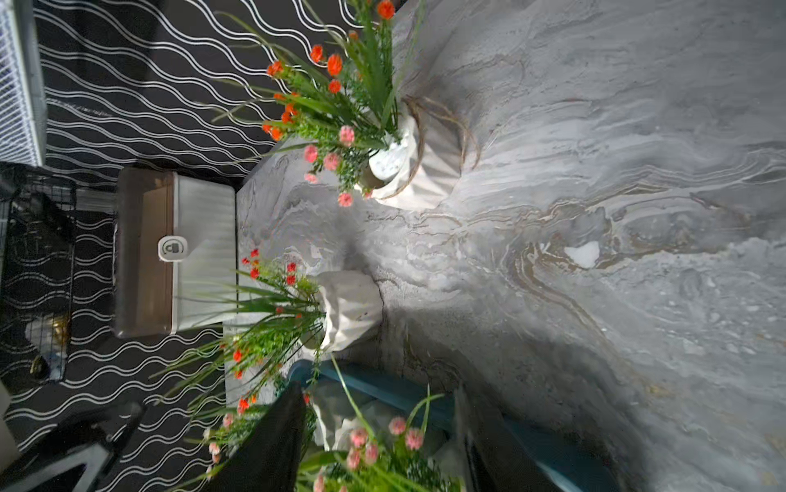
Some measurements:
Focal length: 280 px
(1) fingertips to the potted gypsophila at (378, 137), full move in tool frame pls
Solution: 5 mm to the left, 58 mm up and 174 mm forward
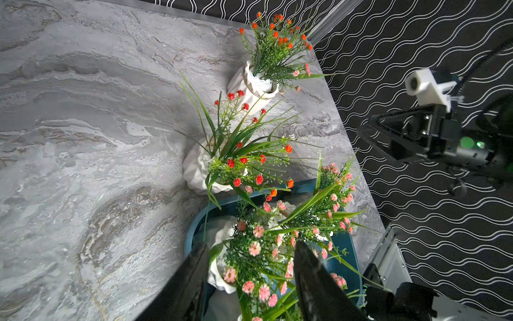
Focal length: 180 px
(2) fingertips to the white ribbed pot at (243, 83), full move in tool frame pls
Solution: 19 mm to the left, 44 mm up and 312 mm forward
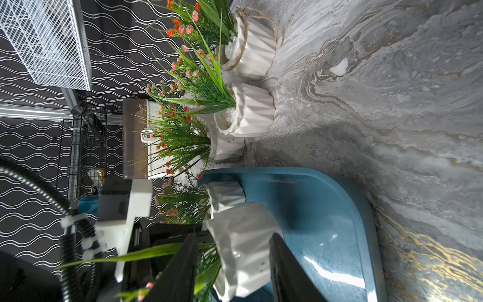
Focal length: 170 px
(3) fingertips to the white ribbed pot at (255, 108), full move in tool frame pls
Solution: 32 mm to the right, 18 mm up and 214 mm forward
